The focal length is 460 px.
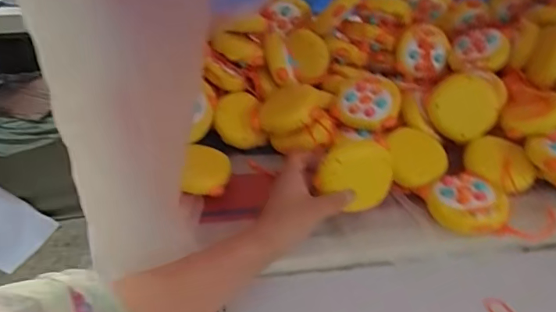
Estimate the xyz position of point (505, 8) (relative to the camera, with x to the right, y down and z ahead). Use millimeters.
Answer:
(392, -255, 796)

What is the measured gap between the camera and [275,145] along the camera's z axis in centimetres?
63.2

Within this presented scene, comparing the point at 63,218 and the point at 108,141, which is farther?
the point at 63,218

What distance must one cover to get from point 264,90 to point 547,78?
0.405 meters

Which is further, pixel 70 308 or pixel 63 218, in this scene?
pixel 63 218

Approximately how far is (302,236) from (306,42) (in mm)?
360

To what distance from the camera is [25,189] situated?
146.3 centimetres

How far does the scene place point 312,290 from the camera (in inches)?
20.28

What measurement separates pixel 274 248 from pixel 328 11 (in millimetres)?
398

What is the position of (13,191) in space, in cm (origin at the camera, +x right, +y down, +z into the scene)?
(-83.6, 11.2, 146.3)

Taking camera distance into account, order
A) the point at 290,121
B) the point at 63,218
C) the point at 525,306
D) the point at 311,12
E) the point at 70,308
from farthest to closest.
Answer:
the point at 63,218 → the point at 311,12 → the point at 290,121 → the point at 525,306 → the point at 70,308

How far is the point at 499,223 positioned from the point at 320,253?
20.2 cm

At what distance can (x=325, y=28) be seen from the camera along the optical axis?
72.7cm

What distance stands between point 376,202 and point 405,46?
305 millimetres

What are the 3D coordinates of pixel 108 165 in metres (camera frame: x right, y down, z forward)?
(-0.147, 0.009, 0.403)

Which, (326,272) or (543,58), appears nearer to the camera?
(326,272)

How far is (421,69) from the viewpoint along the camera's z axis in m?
0.728

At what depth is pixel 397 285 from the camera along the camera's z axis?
0.514m

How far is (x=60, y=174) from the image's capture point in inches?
57.20

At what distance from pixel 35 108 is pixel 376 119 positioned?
1215 millimetres

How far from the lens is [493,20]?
2.518 feet

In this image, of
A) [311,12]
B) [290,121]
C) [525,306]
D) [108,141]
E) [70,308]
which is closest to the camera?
[70,308]

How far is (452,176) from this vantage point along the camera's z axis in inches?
22.69
